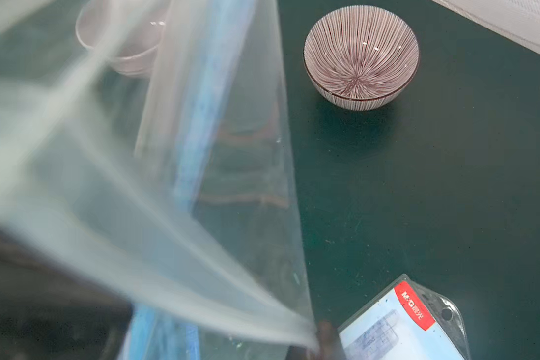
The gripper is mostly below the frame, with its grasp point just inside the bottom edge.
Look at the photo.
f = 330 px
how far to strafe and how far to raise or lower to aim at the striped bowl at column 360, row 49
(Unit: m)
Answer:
right: 0.052m, up: 0.018m
